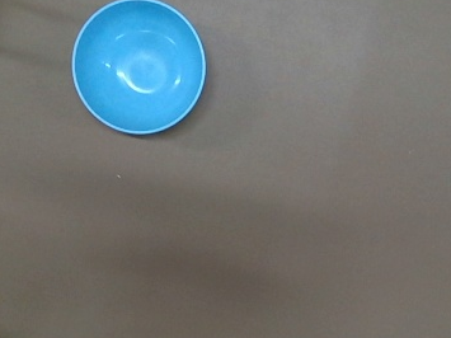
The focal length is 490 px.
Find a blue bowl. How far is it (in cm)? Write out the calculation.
Pixel: (137, 57)
Edge pixels: (73, 66), (205, 66)
Size in the image = 205 - 73 = 132 px
Physical size ~ 13.3 cm
Depth = focal length * physical size / size in the image = 490 * 13.3 / 132 = 49.4 cm
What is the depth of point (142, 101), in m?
0.533
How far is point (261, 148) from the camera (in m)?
0.554
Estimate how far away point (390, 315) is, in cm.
58.0
